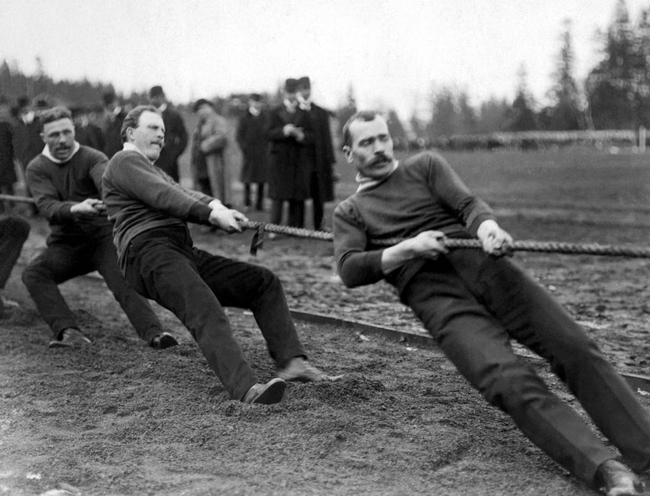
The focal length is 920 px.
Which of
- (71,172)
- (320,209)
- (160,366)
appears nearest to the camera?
(160,366)

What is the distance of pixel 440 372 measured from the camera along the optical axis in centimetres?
584

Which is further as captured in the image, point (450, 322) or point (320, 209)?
point (320, 209)

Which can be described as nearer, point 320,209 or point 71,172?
point 71,172

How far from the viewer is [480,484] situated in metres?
3.84

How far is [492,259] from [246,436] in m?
1.46

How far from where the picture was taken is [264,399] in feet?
15.9

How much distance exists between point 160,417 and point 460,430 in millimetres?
1589

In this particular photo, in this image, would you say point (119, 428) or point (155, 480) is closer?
point (155, 480)

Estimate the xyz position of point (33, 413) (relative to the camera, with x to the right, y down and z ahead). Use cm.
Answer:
(-161, 92, 509)

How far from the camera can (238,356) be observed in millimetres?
5043

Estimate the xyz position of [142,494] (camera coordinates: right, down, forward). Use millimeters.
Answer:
(-753, 1016, 3785)

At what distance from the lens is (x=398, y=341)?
22.0 feet

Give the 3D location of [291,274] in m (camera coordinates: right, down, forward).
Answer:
(-0.37, 0.29, 10.01)

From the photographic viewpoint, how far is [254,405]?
15.8ft

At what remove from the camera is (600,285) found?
29.7 ft

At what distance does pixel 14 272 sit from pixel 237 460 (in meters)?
7.05

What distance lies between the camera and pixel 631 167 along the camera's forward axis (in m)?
27.4

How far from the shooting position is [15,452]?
4.39m

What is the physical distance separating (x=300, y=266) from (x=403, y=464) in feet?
21.4

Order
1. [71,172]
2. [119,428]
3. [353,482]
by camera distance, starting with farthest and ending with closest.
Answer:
1. [71,172]
2. [119,428]
3. [353,482]

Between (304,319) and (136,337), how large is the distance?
1.35 metres

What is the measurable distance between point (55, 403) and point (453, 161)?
1342 inches
